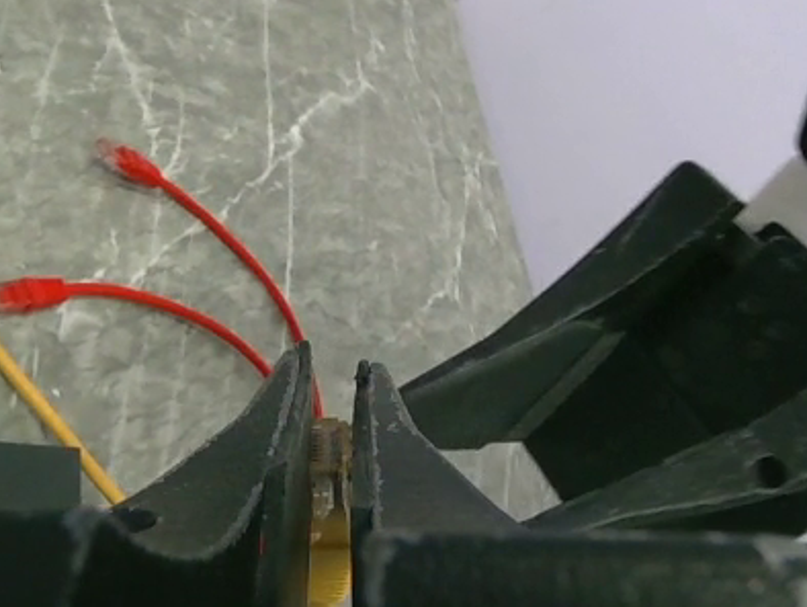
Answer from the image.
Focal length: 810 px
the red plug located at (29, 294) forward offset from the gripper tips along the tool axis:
13.7 cm.
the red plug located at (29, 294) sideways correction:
14.8 cm to the left.
